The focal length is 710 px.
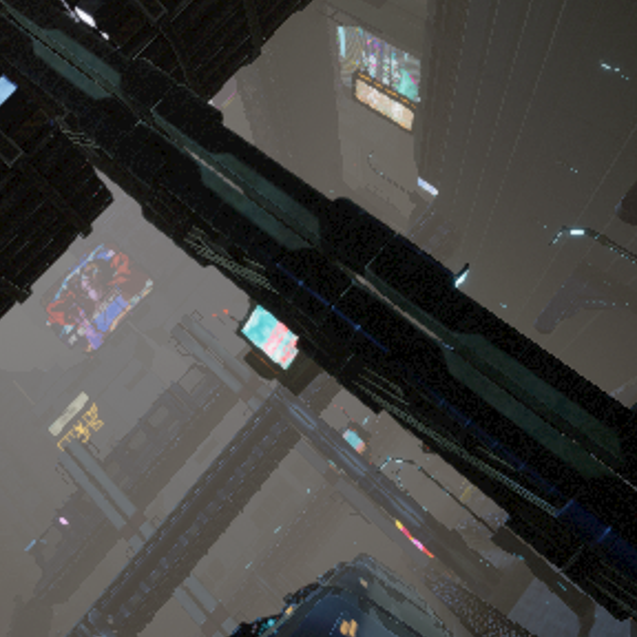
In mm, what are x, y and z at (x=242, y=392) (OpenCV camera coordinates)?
(-6744, 5644, 60891)

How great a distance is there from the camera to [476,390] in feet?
21.8

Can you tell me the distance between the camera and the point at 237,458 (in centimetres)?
3631

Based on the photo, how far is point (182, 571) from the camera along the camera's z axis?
35993 mm

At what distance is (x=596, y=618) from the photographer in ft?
65.9

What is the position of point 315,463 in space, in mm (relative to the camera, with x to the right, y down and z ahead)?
(-887, 10531, 59289)

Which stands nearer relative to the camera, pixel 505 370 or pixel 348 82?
pixel 505 370

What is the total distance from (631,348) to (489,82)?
17.7m

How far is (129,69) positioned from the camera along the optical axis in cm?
769

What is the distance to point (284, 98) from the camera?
139 ft

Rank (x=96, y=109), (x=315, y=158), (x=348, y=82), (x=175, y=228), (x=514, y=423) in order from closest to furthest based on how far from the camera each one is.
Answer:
1. (x=514, y=423)
2. (x=96, y=109)
3. (x=175, y=228)
4. (x=315, y=158)
5. (x=348, y=82)

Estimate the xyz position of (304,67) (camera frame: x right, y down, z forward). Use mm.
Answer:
(-861, -15265, 41419)

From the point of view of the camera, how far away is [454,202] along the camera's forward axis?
36.5 meters

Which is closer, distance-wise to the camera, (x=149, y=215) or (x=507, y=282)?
(x=149, y=215)

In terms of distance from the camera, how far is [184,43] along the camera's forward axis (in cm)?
913

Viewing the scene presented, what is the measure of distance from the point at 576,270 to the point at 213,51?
26.1 meters

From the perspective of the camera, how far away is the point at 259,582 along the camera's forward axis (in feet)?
281

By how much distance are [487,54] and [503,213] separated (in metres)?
10.7

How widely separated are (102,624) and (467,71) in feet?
95.5

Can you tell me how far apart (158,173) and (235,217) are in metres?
1.04

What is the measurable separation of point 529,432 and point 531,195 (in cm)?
2668

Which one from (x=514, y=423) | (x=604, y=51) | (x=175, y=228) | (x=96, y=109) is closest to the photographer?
(x=514, y=423)

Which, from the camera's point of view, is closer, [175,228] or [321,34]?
[175,228]
